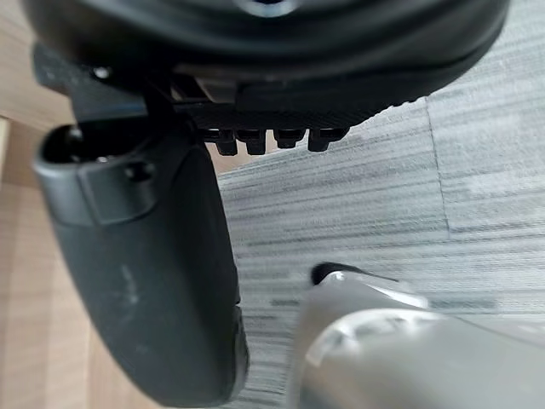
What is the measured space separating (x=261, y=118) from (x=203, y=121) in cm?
1.7

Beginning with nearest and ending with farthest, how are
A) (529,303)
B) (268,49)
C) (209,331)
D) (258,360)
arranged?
(268,49)
(209,331)
(529,303)
(258,360)

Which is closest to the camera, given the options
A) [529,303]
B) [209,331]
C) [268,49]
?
[268,49]

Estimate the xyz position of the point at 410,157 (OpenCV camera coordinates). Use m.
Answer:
(0.286, -0.107, 0.549)

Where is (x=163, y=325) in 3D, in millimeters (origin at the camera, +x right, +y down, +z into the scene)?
(-28, 29, 63)

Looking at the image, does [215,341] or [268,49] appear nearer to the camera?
[268,49]

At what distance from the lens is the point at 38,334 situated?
1.487 feet

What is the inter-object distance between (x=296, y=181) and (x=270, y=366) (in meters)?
0.439

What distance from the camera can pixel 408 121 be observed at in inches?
22.16

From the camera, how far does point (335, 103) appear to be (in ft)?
0.215

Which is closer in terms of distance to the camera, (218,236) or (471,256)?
(218,236)

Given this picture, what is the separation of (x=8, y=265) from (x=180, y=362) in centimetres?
53.1

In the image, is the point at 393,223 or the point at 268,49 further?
the point at 393,223

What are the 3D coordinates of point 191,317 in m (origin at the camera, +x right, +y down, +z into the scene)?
(-0.022, 0.029, 0.066)

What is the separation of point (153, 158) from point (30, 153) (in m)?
0.534

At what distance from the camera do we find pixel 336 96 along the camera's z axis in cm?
6.1

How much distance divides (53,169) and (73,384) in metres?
0.715

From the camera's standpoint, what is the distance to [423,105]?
556 millimetres

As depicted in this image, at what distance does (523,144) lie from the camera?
484mm

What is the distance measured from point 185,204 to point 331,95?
0.043 meters

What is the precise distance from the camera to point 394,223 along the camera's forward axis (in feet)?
1.777

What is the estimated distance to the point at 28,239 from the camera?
438mm

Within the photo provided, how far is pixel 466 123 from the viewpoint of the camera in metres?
0.522
